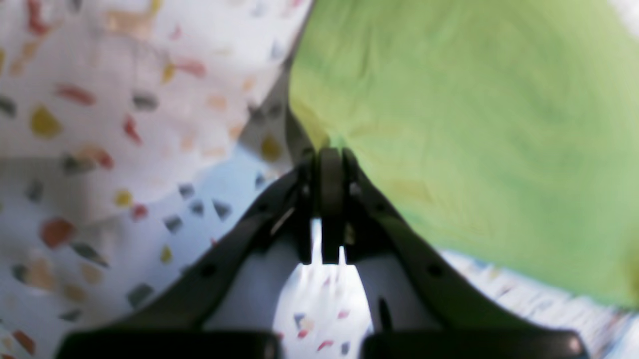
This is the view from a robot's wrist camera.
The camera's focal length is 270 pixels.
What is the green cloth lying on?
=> It is lying on a pale surface with a speckled pattern.
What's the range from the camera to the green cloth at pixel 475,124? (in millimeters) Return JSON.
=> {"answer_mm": 181}
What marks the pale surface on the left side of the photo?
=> It has scattered irregular flecks in colours such as red, yellow and dark grey.
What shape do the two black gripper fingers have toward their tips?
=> Narrow and tapering
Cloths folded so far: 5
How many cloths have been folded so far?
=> 5 cloths
